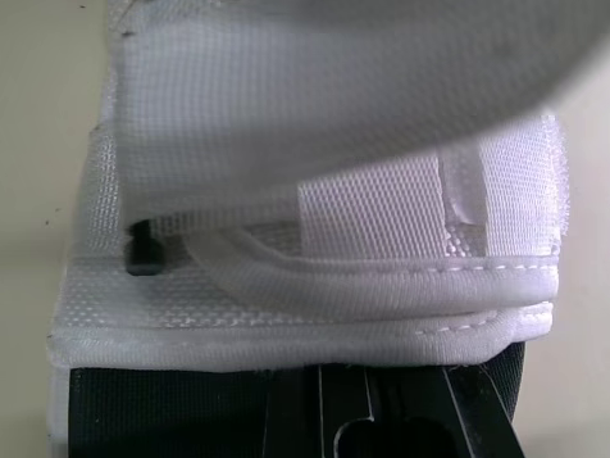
Question: Which is the closer of the two, the point at (22, 447) or the point at (297, 322)?
Options: the point at (297, 322) | the point at (22, 447)
Answer: the point at (297, 322)

Question: Compute the depth of the fastened white strap at (326, 221) in camera coordinates.
Options: 7.0 cm | 3.5 cm
Answer: 7.0 cm

Question: i need the depth for the point at (122, 403)
Options: 8.2 cm | 18.5 cm | 12.4 cm
Answer: 8.2 cm

Question: How much distance separates the camera from the point at (362, 412)?
Options: 11.0 cm | 6.3 cm | 19.5 cm
Answer: 6.3 cm

Question: Please determine how far apart the point at (297, 322) and the fastened white strap at (326, 221) are.
Answer: 1.5 cm

Question: Checking: how far is the point at (318, 402) from my camera right now?
Options: 13.7 cm | 3.1 cm | 6.5 cm
Answer: 6.5 cm

